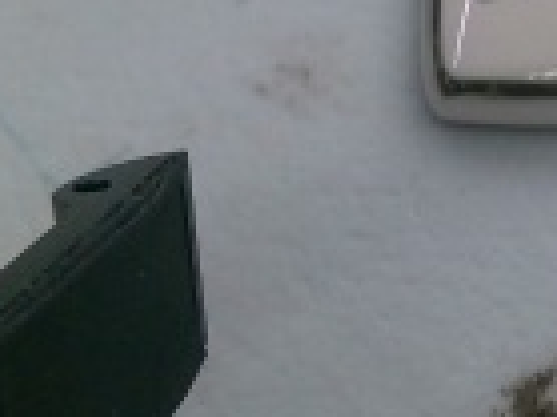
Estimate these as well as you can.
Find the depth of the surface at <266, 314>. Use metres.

0.143m

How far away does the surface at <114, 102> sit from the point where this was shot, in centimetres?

16.0cm

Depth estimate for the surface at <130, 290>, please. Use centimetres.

8.8cm

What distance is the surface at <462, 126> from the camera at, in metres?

0.154m

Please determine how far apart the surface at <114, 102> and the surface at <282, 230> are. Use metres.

0.038m

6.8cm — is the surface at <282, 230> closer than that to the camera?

no

